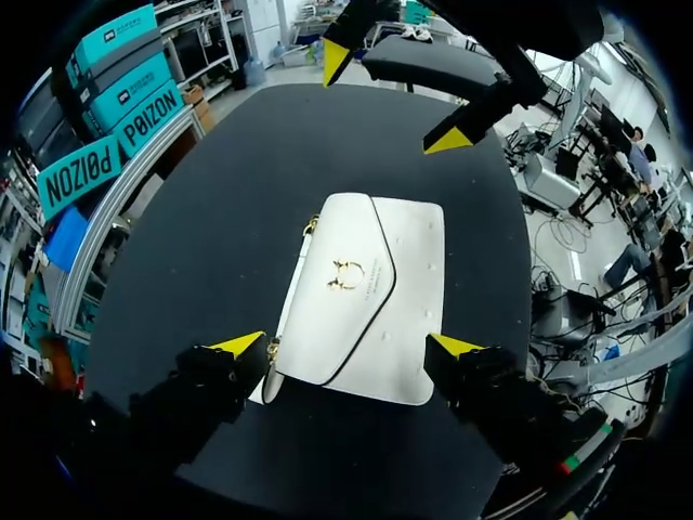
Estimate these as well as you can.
Q: please estimate depth for the gold clasp @ (x=347, y=273)
A: 202 mm.
Q: Where along the depth axis is the surface at (x=522, y=356), counting from the camera?
A: 203 mm.
Q: whether the surface at (x=537, y=244) is farther from the viewer than the bag @ (x=357, y=298)
Reply YES or NO.
A: YES.
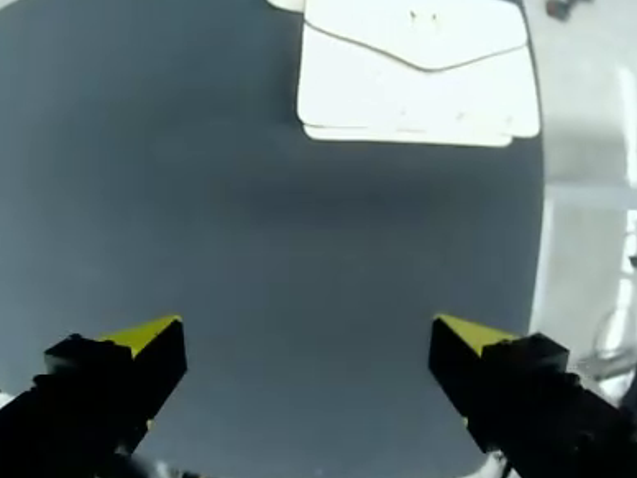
Q: please estimate depth for the bag @ (x=414, y=61)
A: 227 mm.
Q: Where along the depth axis is the surface at (x=399, y=419), counting from the camera?
A: 348 mm.
Q: whether the surface at (x=355, y=459) is farther from the viewer than the surface at (x=119, y=56)
Reply YES or NO.
A: YES.
